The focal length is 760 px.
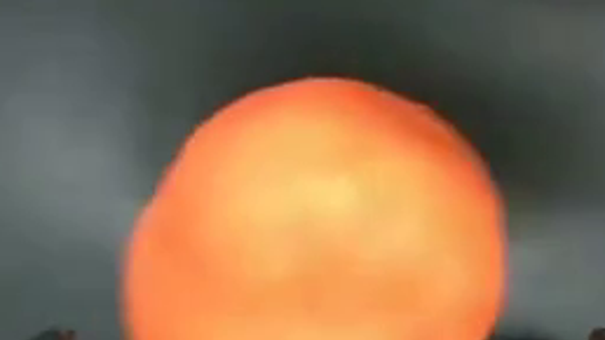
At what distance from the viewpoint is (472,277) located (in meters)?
0.129

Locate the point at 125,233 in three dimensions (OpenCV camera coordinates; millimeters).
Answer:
(-46, 17, 198)

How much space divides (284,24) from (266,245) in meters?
0.071

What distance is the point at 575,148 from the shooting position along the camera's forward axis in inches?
7.14

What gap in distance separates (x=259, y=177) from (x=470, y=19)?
0.240 feet

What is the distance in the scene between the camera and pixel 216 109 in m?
0.189

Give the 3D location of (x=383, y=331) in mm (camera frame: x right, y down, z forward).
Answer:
(13, 27, 126)

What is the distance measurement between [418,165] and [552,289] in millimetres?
78

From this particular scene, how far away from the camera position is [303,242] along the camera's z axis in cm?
12.7

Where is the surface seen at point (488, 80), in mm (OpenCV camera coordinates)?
(43, -20, 181)

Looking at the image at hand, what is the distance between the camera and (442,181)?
0.130 m

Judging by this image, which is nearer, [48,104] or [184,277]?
[184,277]

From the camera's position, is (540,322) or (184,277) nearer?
(184,277)

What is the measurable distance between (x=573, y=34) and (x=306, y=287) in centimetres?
9.3

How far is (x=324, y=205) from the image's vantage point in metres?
0.127

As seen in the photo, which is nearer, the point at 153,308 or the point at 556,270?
the point at 153,308

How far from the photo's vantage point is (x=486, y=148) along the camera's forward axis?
18.4 cm

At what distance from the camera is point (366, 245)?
12.5 centimetres

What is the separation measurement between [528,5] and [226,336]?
101 mm

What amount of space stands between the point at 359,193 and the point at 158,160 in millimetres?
81

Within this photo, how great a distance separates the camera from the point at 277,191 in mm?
130
